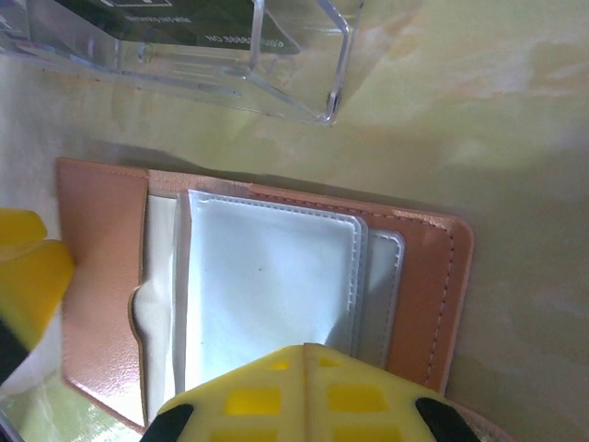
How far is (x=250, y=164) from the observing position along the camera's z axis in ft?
0.35

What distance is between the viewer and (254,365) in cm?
7.9

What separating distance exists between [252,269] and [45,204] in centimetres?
15.6

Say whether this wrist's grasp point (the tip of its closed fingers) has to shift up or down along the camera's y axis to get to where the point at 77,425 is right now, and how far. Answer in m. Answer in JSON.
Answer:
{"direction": "down", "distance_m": 0.081}

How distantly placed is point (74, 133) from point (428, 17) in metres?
0.16

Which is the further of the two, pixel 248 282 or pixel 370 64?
pixel 248 282

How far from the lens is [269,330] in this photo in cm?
10.5

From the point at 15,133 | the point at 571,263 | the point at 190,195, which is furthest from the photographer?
the point at 15,133

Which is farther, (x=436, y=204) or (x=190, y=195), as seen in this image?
(x=190, y=195)

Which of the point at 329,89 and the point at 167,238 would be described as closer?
the point at 329,89

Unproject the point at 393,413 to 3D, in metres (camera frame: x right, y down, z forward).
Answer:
(0.016, 0.033, 0.060)

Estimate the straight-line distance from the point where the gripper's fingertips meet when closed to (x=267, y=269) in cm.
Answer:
2.7

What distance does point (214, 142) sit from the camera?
0.11 metres

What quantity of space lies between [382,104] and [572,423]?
7.4cm

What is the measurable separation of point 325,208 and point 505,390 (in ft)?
0.18

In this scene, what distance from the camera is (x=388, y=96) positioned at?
8.1cm

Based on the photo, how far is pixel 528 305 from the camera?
0.07 meters

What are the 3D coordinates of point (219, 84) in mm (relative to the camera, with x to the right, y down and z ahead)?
(-24, -42, 110)

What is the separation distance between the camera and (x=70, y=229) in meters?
0.15

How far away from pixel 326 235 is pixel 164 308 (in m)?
0.07

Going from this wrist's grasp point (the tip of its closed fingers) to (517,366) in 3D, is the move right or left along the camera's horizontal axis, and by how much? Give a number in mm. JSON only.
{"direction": "right", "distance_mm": 43}

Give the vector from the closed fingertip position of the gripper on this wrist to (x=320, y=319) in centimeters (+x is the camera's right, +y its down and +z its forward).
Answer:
(0.4, -1.1, 0.1)

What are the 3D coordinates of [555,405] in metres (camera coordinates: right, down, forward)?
(0.050, 0.036, 0.069)

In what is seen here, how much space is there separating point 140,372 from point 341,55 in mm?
135

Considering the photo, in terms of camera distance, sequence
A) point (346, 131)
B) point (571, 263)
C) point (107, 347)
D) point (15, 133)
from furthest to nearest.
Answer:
point (15, 133)
point (107, 347)
point (346, 131)
point (571, 263)

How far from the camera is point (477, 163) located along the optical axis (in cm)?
7.2

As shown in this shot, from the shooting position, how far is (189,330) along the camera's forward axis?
0.12 metres
